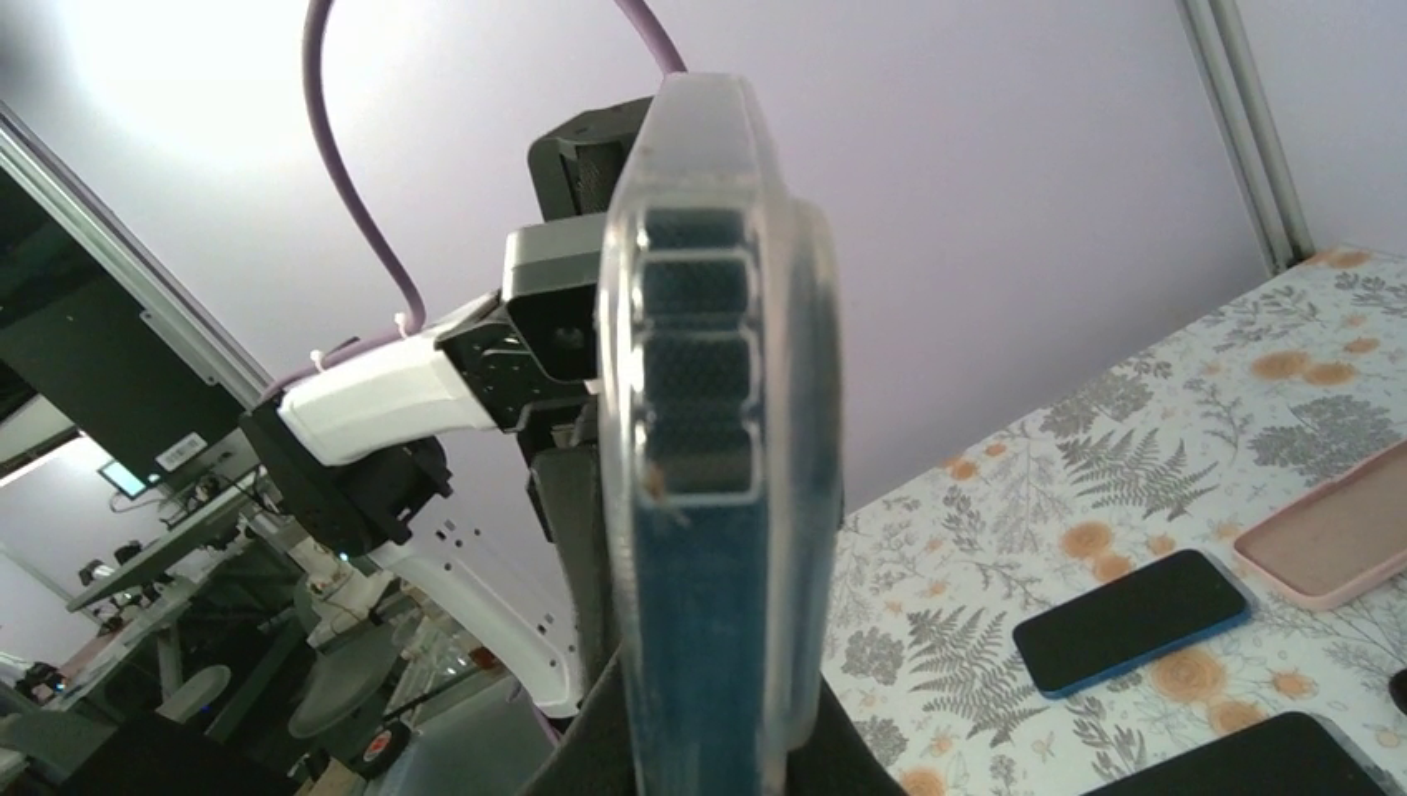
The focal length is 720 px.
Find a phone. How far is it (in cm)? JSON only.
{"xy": [1175, 601], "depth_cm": 49.4}
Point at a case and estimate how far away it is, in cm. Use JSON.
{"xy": [1326, 548], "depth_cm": 46.6}
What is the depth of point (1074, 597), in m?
0.553
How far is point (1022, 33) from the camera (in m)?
0.677
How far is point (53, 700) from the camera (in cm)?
298.7
